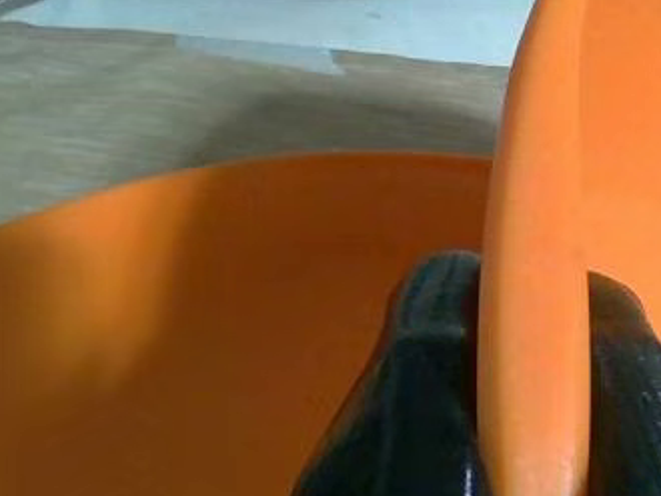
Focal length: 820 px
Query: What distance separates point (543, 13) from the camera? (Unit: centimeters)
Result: approx. 7.7 centimeters
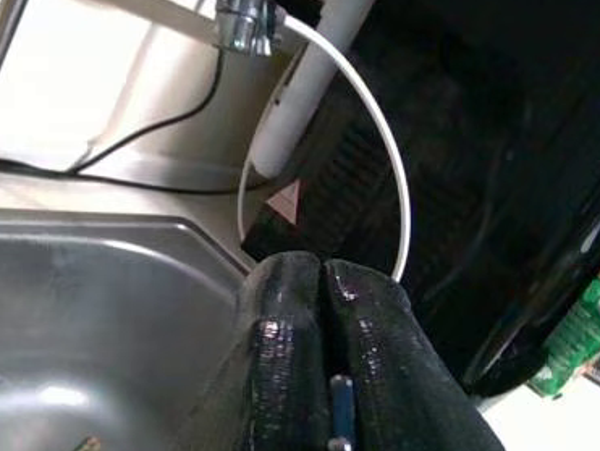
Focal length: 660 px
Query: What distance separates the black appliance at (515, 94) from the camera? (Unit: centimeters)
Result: approx. 57.4 centimeters
